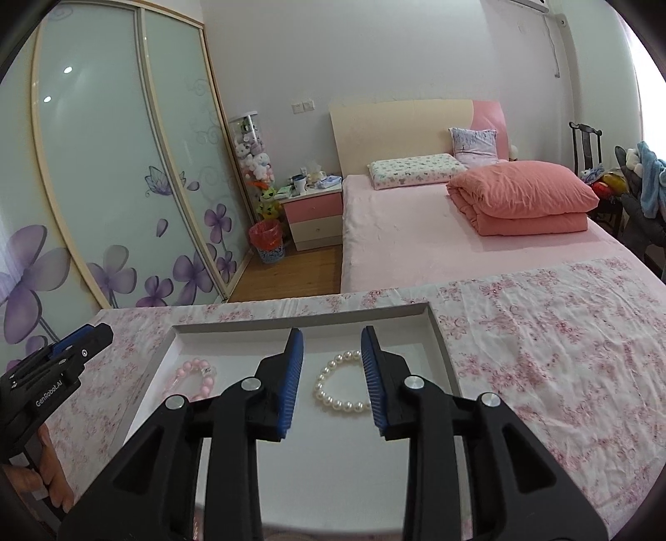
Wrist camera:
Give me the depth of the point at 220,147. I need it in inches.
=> Close to 69.3 inches.
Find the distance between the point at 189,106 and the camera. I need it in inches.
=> 51.7 inches.
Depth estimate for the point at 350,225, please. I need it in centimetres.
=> Its depth is about 124.6 centimetres.
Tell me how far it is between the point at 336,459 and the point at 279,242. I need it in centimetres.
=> roughly 185.5 centimetres
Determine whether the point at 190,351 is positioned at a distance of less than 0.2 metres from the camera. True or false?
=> False
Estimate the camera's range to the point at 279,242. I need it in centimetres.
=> The depth is 193.6 centimetres.
